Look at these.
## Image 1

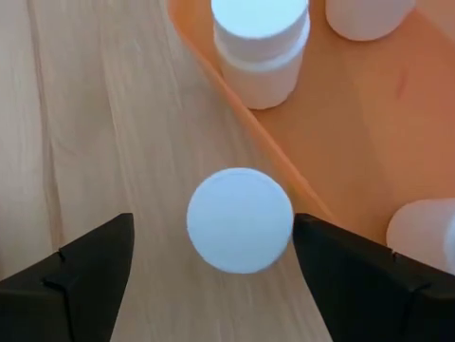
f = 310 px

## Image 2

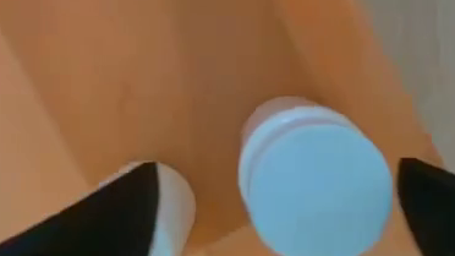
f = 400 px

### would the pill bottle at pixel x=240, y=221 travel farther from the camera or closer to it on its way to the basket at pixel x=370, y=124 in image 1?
farther

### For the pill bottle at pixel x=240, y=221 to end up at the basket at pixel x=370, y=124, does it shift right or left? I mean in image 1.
right

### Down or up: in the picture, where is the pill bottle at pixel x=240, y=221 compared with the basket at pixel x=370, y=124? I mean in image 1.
down

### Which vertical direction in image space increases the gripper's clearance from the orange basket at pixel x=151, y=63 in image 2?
down

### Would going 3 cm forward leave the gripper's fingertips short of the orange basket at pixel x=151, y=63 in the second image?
yes

